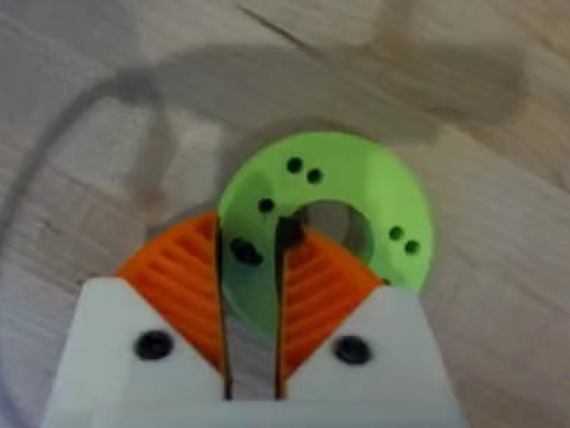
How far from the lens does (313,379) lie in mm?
123

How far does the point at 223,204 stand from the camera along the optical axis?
0.198 metres

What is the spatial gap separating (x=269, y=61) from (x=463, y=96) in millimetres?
81

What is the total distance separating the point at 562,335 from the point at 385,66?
0.480ft

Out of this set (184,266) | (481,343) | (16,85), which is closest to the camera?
(184,266)

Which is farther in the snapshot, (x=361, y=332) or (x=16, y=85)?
(x=16, y=85)

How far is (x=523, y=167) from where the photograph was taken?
231 millimetres

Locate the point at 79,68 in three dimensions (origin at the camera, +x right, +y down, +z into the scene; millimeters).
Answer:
(-80, -57, 199)

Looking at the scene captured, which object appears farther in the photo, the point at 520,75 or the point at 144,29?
the point at 520,75

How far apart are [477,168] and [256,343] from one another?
12.0 centimetres

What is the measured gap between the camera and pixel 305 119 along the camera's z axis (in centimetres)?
21.5

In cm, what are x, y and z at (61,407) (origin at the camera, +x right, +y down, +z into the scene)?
(-4.9, 4.3, 11.2)

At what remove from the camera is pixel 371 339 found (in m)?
0.138

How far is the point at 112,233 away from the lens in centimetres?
21.3

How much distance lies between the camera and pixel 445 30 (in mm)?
216

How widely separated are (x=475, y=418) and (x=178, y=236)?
0.169m

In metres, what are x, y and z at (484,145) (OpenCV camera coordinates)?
(0.083, -0.029, 0.227)

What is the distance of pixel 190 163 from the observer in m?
0.212

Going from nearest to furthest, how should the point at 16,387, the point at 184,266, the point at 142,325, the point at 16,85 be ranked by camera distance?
the point at 142,325, the point at 184,266, the point at 16,85, the point at 16,387

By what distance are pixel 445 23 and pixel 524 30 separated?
3.3 centimetres

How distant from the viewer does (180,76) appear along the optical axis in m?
0.205

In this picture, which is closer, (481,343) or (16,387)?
(16,387)

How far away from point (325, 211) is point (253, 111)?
0.163 feet
